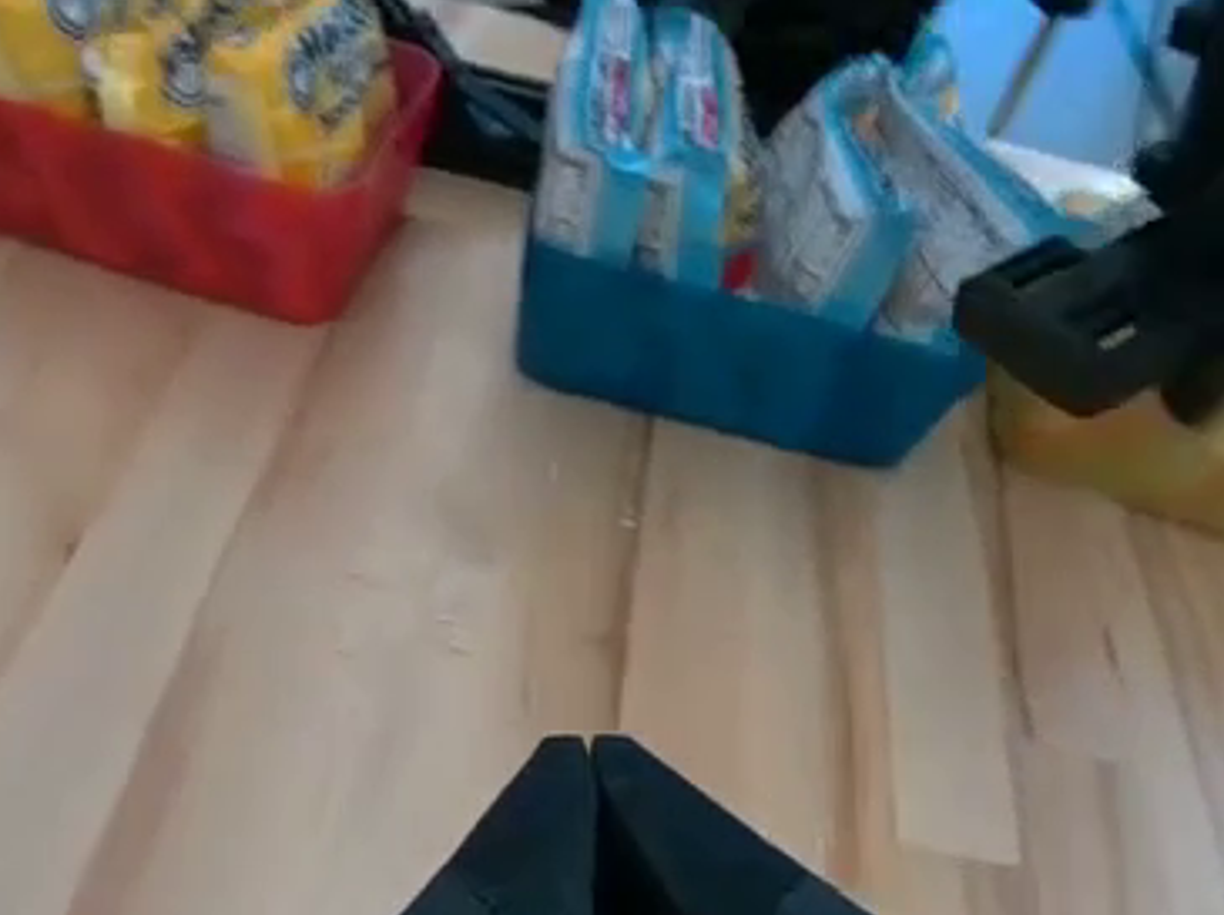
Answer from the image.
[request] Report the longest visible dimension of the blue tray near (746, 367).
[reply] about 16.5 cm
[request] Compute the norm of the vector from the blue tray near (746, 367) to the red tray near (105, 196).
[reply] about 25.2 cm
